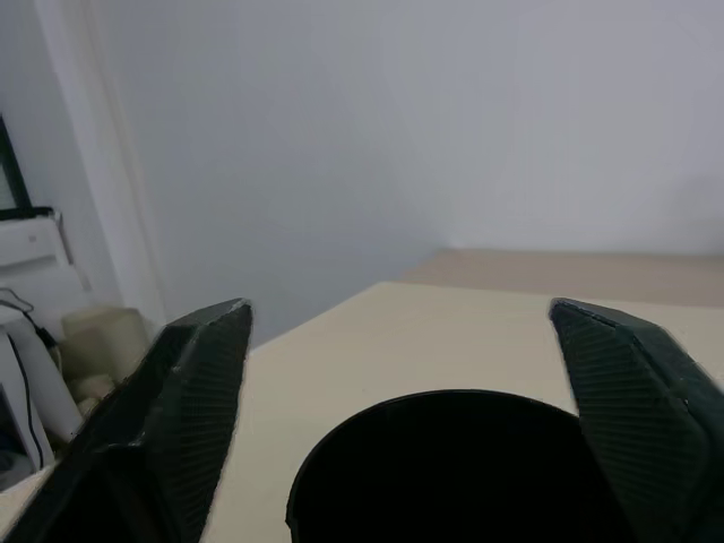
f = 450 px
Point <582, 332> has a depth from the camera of 9 centimetres.
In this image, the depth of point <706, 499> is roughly 6 centimetres.
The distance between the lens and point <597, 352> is 8 centimetres.
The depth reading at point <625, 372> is 7 centimetres.
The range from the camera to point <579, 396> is 9 centimetres.
